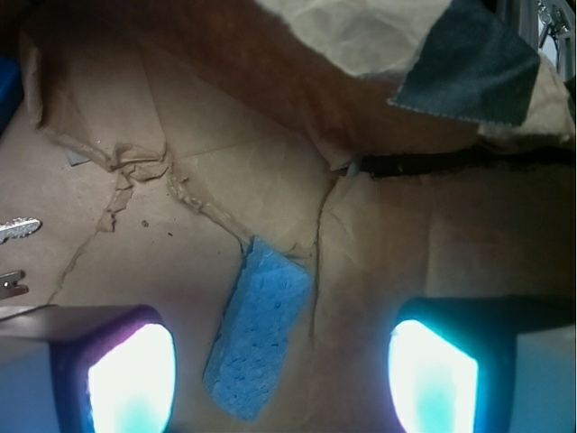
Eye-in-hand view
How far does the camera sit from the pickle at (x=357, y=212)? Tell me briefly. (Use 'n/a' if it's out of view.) n/a
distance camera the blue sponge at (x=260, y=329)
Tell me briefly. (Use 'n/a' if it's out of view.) 122 mm or so.
